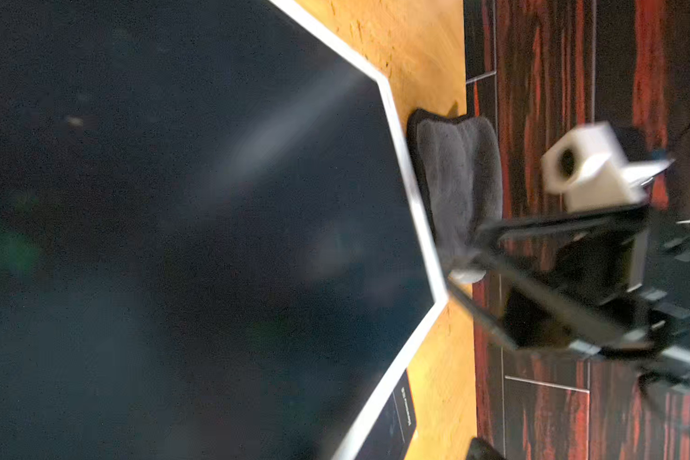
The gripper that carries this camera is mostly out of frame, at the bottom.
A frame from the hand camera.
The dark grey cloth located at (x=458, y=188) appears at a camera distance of 0.312 m.
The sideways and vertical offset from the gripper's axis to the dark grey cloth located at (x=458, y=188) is 0.144 m right and 0.021 m up.
